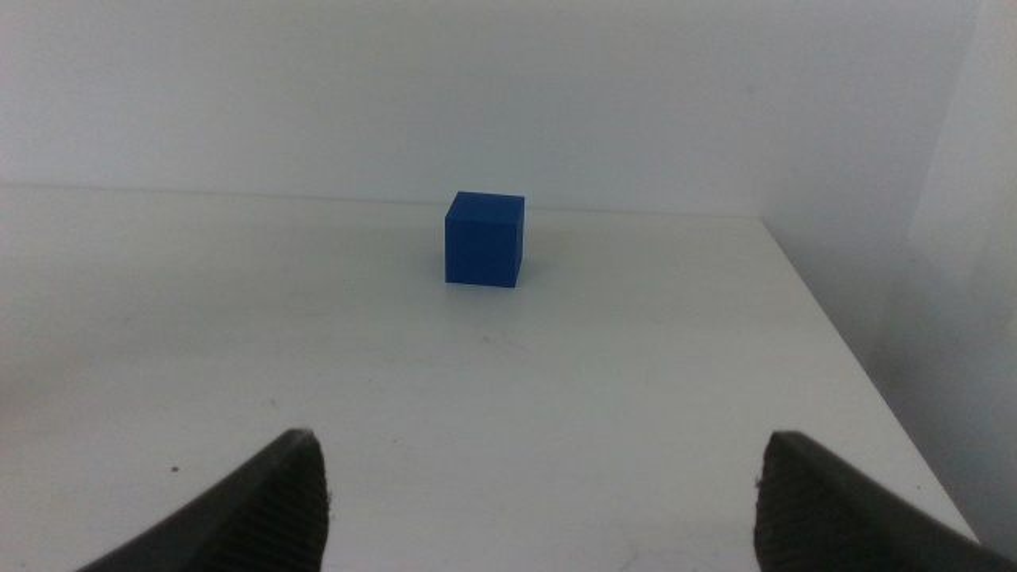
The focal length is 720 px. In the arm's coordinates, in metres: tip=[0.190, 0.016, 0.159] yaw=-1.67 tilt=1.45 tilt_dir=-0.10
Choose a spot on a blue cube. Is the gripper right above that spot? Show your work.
Blue cube: pixel (485, 215)
Where the gripper would land: below the image
Offset right in the image ≈ -0.019 m
Offset up in the image ≈ 0.367 m
Image right, in the arm's axes = (cos(yaw), sin(yaw)) = (cos(-1.67), sin(-1.67)) = (-0.099, -0.995)
Image up, in the arm's axes = (-sin(yaw), cos(yaw)) = (0.995, -0.099)
Move = offset right × image right + offset up × image up = -0.019 × (-0.099, -0.995) + 0.367 × (0.995, -0.099) = (0.367, -0.017) m
New position = tip + move = (0.190, 0.016) + (0.367, -0.017) = (0.557, -0.001) m
Length of the move = √(0.367² + (-0.017)²) = 0.367 m
Lined up (within 0.02 m)? 0.367 ≥ 0.02, so no
